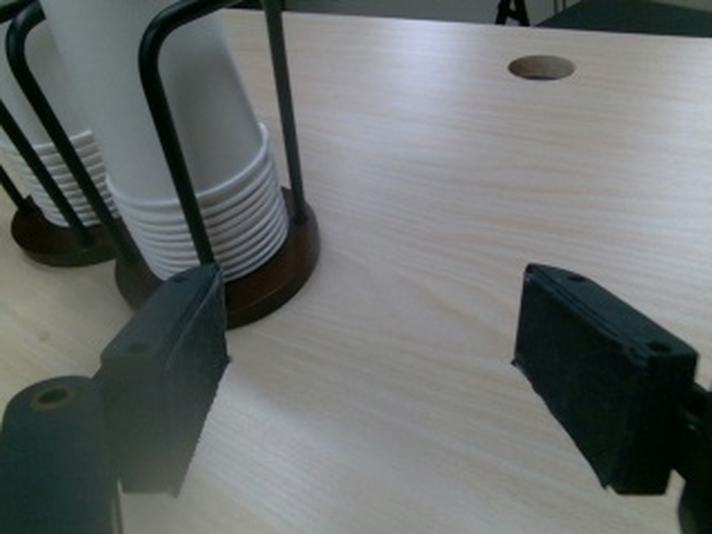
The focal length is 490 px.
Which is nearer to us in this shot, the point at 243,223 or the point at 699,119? The point at 243,223
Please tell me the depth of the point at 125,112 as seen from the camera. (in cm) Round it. ~17 centimeters
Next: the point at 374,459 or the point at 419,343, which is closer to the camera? The point at 374,459
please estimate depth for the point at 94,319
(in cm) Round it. ~23 centimeters
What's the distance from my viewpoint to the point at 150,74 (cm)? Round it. ~15 centimeters
